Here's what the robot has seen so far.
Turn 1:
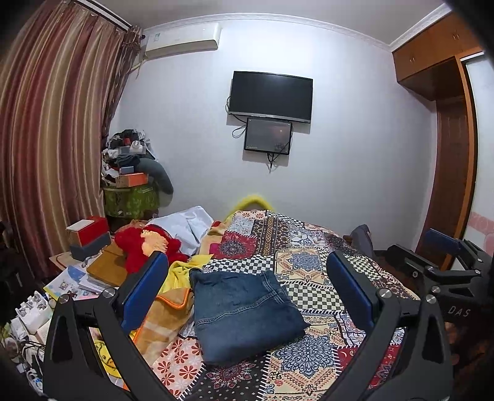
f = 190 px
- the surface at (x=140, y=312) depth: 0.07 m
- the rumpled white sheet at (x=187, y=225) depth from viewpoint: 1.07 m
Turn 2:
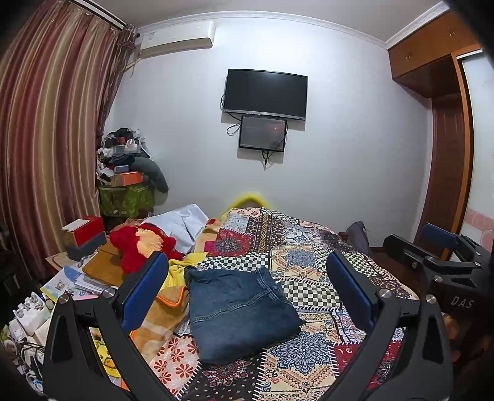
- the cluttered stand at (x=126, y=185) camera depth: 1.33 m
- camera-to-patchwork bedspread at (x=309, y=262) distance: 0.61 m
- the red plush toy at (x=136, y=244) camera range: 0.62 m
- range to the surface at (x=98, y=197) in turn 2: 1.37 m
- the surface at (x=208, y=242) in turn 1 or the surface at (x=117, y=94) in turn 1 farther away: The surface at (x=117, y=94) in turn 1
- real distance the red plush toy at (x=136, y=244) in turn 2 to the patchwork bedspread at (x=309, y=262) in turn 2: 0.64 m
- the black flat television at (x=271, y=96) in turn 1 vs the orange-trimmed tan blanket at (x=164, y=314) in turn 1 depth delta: 1.15 m
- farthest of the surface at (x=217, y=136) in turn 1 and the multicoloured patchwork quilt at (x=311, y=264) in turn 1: The surface at (x=217, y=136) in turn 1
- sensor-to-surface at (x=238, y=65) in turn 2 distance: 1.49 m
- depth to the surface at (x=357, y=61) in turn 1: 1.35 m
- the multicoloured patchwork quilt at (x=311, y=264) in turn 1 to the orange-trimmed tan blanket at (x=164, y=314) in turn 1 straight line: 0.50 m
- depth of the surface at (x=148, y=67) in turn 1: 1.56 m
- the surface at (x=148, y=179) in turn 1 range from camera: 1.58 m
